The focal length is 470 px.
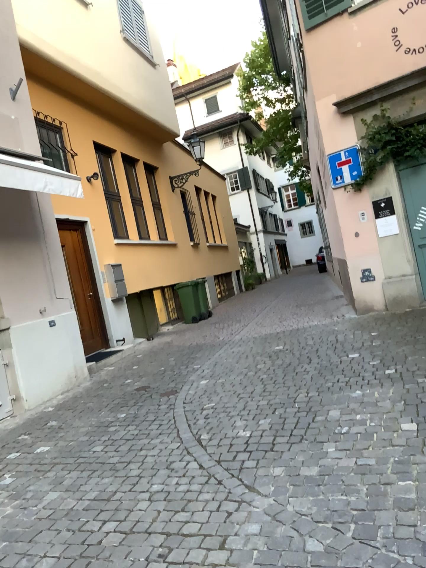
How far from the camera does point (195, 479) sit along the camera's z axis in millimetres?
3006

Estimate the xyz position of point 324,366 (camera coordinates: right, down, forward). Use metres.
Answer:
(1.17, 0.92, 4.93)

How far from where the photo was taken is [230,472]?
119 inches

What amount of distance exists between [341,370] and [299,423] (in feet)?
4.15

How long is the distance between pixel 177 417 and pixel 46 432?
49.2 inches

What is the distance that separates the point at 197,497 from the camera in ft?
9.08

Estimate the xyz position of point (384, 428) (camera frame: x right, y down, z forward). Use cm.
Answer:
(116, 101, 318)

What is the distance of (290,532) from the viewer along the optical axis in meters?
2.27

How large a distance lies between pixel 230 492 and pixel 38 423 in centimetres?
271

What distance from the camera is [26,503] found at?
3025mm

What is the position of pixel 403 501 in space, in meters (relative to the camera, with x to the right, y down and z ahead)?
(0.95, 1.11, 2.35)

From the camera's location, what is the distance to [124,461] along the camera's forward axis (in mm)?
3471

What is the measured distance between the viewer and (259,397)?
4375mm

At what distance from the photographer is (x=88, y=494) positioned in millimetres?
3018

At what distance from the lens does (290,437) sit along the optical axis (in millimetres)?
3357
